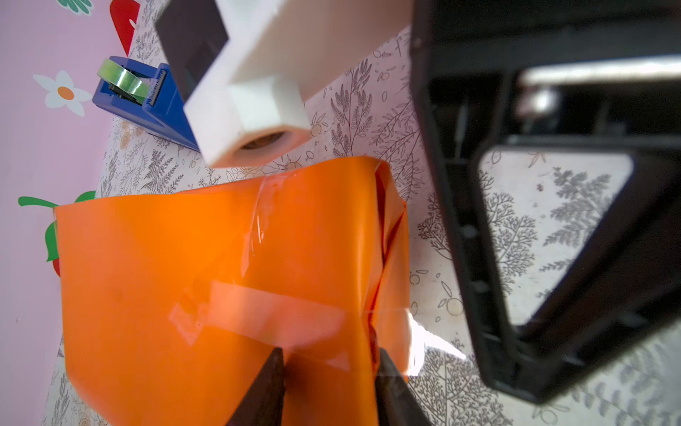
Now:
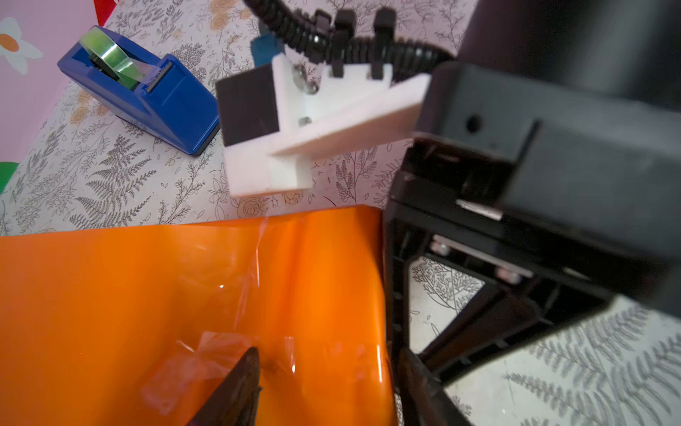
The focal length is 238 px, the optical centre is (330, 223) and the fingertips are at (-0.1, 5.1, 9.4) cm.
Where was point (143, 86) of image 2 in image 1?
[147, 101]
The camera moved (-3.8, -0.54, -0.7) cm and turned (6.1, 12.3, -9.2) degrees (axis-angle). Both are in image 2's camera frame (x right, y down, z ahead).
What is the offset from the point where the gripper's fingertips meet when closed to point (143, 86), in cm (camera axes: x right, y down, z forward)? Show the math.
Match in image 1: (147, 101)
Lens distortion: small
Corrected for the turn = (147, 101) rotated by (-6.1, -12.3, 9.2) degrees = (90, 75)
Parallax in x = 90 − 143 = -53 px
Pixels from centre = 90 − 330 = -240 px
Depth = (focal length × move right − pixels from centre × move ahead) ÷ parallax = (238 × (-3.8) − (-240) × (-0.7)) ÷ (-53) = (-904.4 − 168) ÷ (-53) = -1072.4 ÷ (-53) = 20.2 cm
Right of the camera ≈ -15.8 cm
Down from the camera ≈ -10.9 cm
Offset = (right, down, depth) − fingertips = (-15.8, -10.9, 20.2) − (-0.1, 5.1, 9.4) = (-15.7, -16.0, 10.8) cm
Would closing now pinch that exact spot? no
